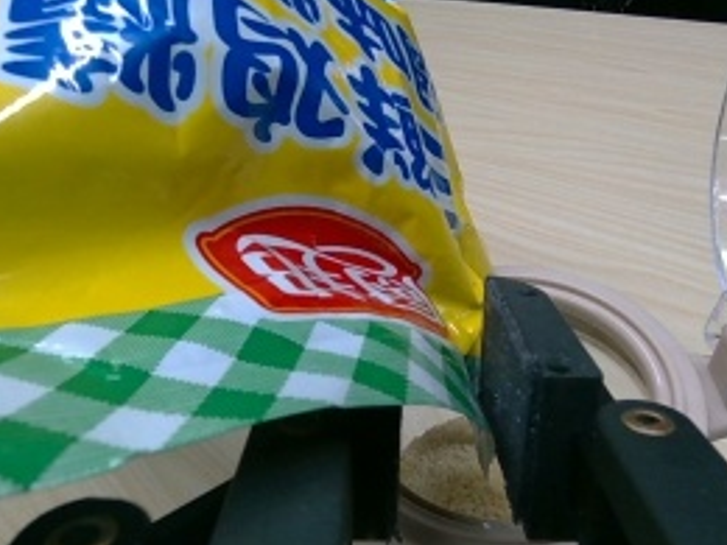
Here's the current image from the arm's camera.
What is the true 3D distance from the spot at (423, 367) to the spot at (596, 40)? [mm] 513 mm
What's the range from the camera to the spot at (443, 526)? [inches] 3.4 in
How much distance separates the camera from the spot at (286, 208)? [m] 0.077 m
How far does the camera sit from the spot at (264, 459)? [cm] 6.5 cm
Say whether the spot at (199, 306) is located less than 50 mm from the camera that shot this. no
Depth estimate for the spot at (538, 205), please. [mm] 334 mm
